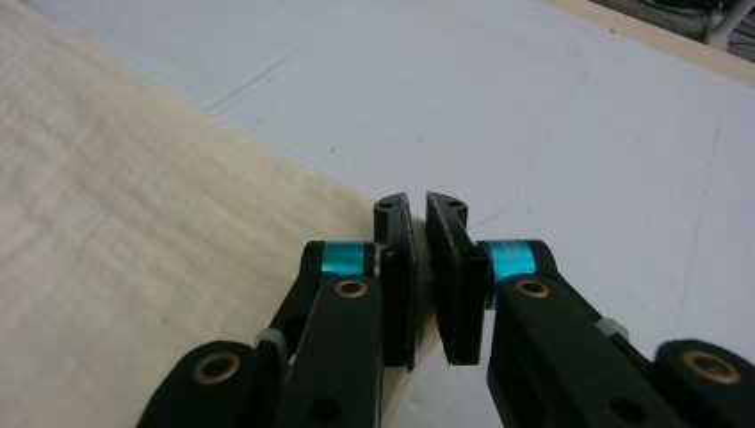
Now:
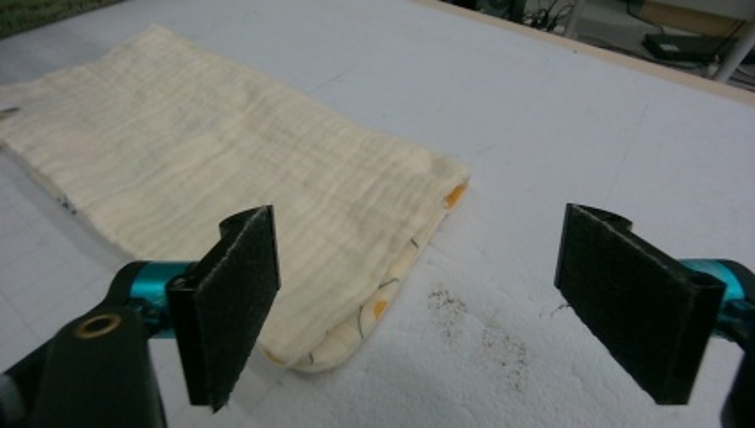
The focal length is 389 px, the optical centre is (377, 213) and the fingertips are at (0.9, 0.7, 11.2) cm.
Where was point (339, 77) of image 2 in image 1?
[266, 74]
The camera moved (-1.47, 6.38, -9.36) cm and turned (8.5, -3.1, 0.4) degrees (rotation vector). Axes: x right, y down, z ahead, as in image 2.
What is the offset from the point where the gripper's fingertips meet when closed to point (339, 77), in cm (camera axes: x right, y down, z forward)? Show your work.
Match in image 1: (266, 74)
Lens distortion: small
Corrected for the turn = (266, 74) rotated by (-8.5, 3.1, -0.4) degrees = (292, 138)
Disparity in y = 138 - 77 = 61 px
Pixels from centre = 138 - 213 = -75 px
Depth = (focal length · move down - pixels from centre · move ahead) / disparity = (389 · 6.38 - (-75) · (-9.36)) / 61 = (2481.82 - 702) / 61 = 1779.82 / 61 = 29.2 cm
Right of the camera = (x - centre x) · depth / focal length = (339 - 377) · 29.2 / 389 = -2.9 cm
Down from the camera = (y - centre y) · depth / focal length = (77 - 213) · 29.2 / 389 = -10.2 cm
From the fingertips = (right, down, depth) - fingertips = (-2.9, -10.2, 29.2) - (0.9, 0.7, 11.2) = (-3.8, -10.9, 18.0) cm
Between the fingers? no
